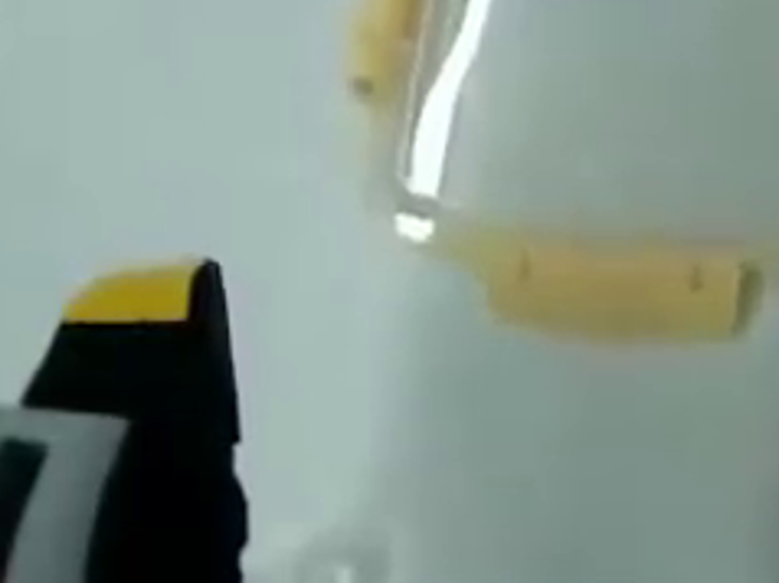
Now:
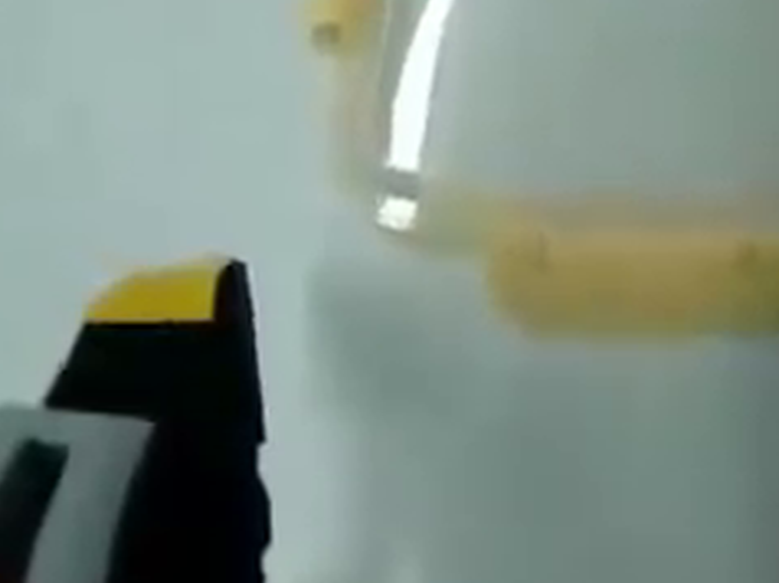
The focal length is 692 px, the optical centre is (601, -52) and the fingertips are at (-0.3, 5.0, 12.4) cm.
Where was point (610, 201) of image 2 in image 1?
[588, 230]
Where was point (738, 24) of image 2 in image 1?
[702, 87]
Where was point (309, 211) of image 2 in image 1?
[339, 230]
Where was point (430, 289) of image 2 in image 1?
[439, 298]
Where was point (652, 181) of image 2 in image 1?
[623, 215]
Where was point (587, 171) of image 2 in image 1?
[571, 205]
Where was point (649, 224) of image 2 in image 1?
[619, 249]
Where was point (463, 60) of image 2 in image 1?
[475, 110]
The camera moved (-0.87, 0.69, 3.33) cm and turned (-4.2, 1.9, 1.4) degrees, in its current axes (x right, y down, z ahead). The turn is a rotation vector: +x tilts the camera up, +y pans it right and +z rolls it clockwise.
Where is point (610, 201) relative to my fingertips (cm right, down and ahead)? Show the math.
Same point in image 1: (588, 230)
Lens distortion: significant, but it mostly cancels in the depth
Corrected for the turn = (588, 230) rotated by (4.2, -1.9, -1.4) degrees = (572, 173)
Parallax in x = 572 - 610 = -38 px
Pixels from centre = 572 - 601 = -29 px
Depth = (focal length · move right - pixels from centre · move ahead) / parallax = (692 · (-0.87) - (-29) · 3.33) / (-38) = (-602.04 - (-96.57)) / (-38) = -505.47 / (-38) = 13.3 cm
Right of the camera ≈ 0.2 cm
Down from the camera ≈ 5.1 cm
Offset = (right, down, depth) - fingertips = (0.2, 5.1, 13.3) - (-0.3, 5.0, 12.4) = (0.5, 0.1, 0.9) cm
Between the fingers? maybe
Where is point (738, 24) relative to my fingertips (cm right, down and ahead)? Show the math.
Same point in image 1: (702, 87)
Lens distortion: small
Corrected for the turn = (702, 87) rotated by (4.2, -1.9, -1.4) degrees = (680, 32)
Parallax in x = 680 - 738 = -58 px
Pixels from centre = 680 - 601 = 79 px
Depth = (focal length · move right - pixels from centre · move ahead) / parallax = (692 · (-0.87) - 79 · 3.33) / (-58) = (-602.04 - 263.07) / (-58) = -865.11 / (-58) = 14.9 cm
Right of the camera = (x - centre x) · depth / focal length = (738 - 601) · 14.9 / 692 = 2.9 cm
Down from the camera = (y - centre y) · depth / focal length = (24 - (-52)) · 14.9 / 692 = 1.6 cm
Offset = (right, down, depth) - fingertips = (2.9, 1.6, 14.9) - (-0.3, 5.0, 12.4) = (3.2, -3.4, 2.5) cm
Between the fingers? no
